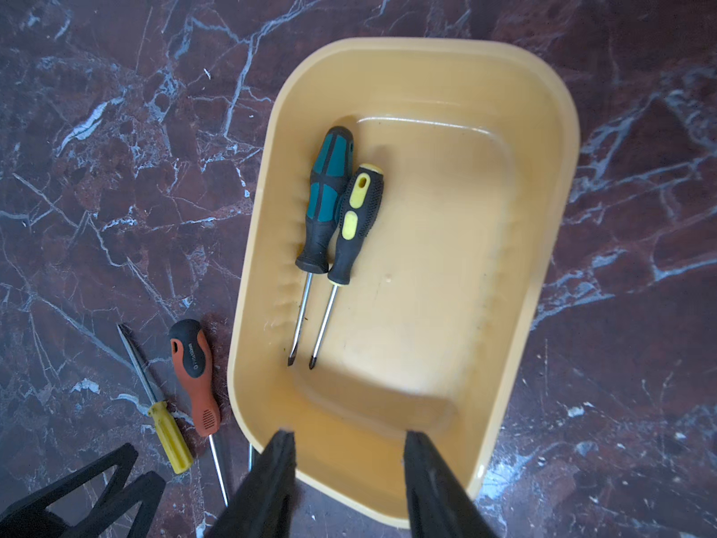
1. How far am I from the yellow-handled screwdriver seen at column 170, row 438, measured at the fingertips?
0.289 metres
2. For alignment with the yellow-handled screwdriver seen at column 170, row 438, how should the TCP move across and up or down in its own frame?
left: 0.176 metres / down: 0.184 metres
